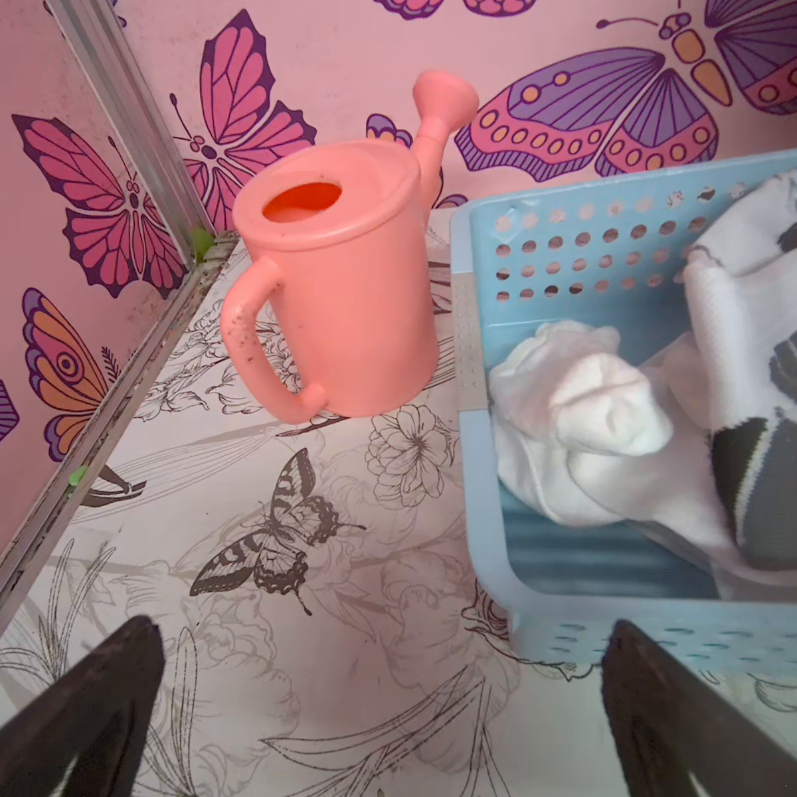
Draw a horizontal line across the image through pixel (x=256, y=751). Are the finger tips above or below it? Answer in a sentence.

In the image, the finger tips are above pixel (x=256, y=751).

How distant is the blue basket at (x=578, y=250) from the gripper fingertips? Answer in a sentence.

The distance from the fingertips to the blue basket at (x=578, y=250) is 9.4 inches.

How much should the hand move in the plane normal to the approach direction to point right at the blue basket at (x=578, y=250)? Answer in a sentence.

To center the blue basket at (x=578, y=250) on the tool axis, the gripper moves 4.6 inches right and 1.5 inches up.

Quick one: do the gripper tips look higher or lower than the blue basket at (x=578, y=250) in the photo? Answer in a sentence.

The gripper tips are lower in the photo.

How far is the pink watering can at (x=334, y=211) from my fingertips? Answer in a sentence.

The distance from the fingertips to the pink watering can at (x=334, y=211) is 6.5 inches.

